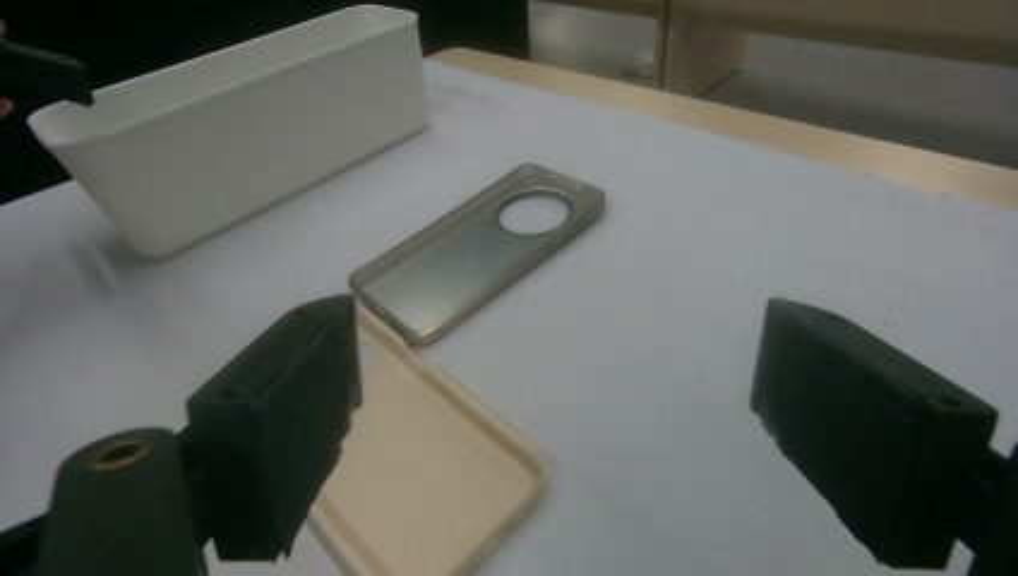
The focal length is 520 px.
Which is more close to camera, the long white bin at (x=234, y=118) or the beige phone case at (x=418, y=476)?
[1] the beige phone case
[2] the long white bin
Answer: [1]
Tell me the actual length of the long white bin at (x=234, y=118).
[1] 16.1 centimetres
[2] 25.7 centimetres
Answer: [2]
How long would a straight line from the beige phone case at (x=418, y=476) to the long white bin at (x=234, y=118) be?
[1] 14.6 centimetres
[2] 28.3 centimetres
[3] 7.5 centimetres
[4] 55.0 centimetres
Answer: [2]
